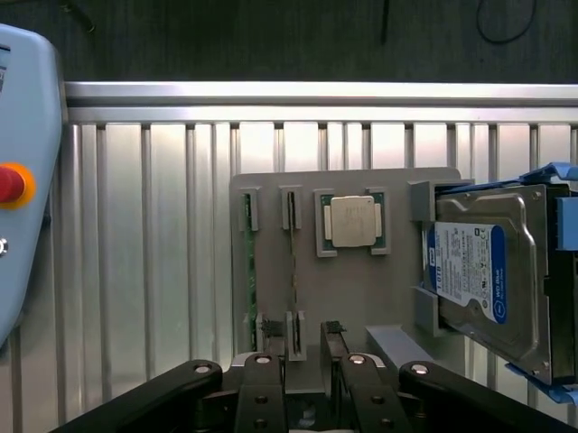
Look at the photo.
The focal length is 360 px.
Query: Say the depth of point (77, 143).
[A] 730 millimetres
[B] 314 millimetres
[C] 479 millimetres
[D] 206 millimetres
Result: B
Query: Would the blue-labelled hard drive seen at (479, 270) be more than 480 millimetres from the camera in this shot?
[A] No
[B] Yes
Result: A
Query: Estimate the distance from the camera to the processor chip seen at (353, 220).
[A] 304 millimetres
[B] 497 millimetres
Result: A
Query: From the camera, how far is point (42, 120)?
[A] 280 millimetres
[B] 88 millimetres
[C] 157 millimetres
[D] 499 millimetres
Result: A
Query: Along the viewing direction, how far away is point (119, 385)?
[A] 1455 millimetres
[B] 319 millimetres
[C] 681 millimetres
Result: B
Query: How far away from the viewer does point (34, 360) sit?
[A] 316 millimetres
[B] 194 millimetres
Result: A
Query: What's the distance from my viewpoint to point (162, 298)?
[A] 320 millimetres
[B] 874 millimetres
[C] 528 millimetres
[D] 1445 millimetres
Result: A
